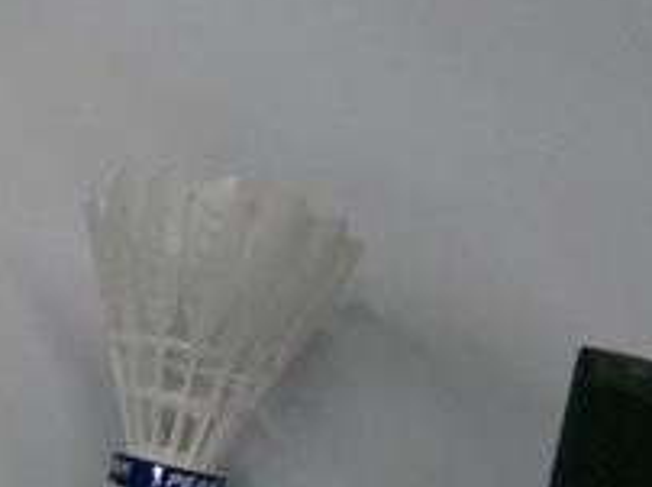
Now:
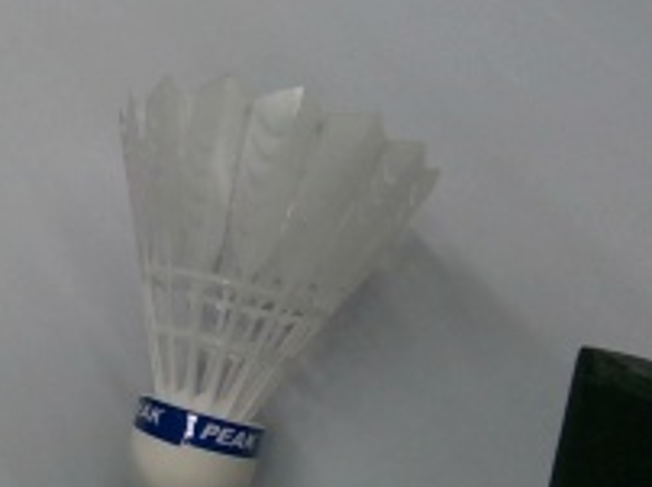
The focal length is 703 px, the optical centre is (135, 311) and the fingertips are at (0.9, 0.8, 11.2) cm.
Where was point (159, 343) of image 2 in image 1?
[127, 403]
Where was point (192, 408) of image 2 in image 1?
[158, 460]
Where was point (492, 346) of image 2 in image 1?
[434, 394]
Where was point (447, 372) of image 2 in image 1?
[394, 420]
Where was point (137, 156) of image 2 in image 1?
[101, 238]
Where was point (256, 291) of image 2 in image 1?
[210, 353]
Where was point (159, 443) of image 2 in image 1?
out of view
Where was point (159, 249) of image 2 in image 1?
[124, 319]
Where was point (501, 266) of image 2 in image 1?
[438, 321]
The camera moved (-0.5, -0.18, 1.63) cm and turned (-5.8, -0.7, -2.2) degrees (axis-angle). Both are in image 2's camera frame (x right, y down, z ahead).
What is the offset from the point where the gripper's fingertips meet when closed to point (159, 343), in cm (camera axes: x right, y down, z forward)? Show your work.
Match in image 1: (127, 403)
Lens distortion: small
Without the rotation = (127, 403) rotated by (5.8, 0.7, 2.2) degrees = (133, 331)
Disparity in x = 133 - 159 = -26 px
Pixels from centre = 133 - 135 = -2 px
Depth = (focal length × move right - pixels from centre × move ahead) / disparity = (703 × (-0.5) - (-2) × 1.63) / (-26) = (-351.5 - (-3.26)) / (-26) = -348.24 / (-26) = 13.4 cm
Right of the camera = (x - centre x) × depth / focal length = (159 - 135) × 13.4 / 703 = 0.5 cm
Down from the camera = (y - centre y) × depth / focal length = (343 - 311) × 13.4 / 703 = 0.6 cm
From the fingertips = (right, down, depth) - fingertips = (0.5, 0.6, 13.4) - (0.9, 0.8, 11.2) = (-0.4, -0.2, 2.2) cm
Would the fingertips close on that exact spot? no
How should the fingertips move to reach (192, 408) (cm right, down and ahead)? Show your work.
Match in image 1: (158, 460)
Lens distortion: small
Without the rotation = (158, 460) rotated by (5.8, 0.7, 2.2) degrees = (162, 388)
Disparity in x = 162 - 192 = -30 px
Pixels from centre = 162 - 135 = 27 px
Depth = (focal length × move right - pixels from centre × move ahead) / disparity = (703 × (-0.5) - 27 × 1.63) / (-30) = (-351.5 - 44.01) / (-30) = -395.51 / (-30) = 13.2 cm
Right of the camera = (x - centre x) × depth / focal length = (192 - 135) × 13.2 / 703 = 1.1 cm
Down from the camera = (y - centre y) × depth / focal length = (408 - 311) × 13.2 / 703 = 1.8 cm
From the fingertips = (right, down, depth) - fingertips = (1.1, 1.8, 13.2) - (0.9, 0.8, 11.2) = (0.2, 1.0, 2.0) cm
Would the fingertips close on that exact spot? no
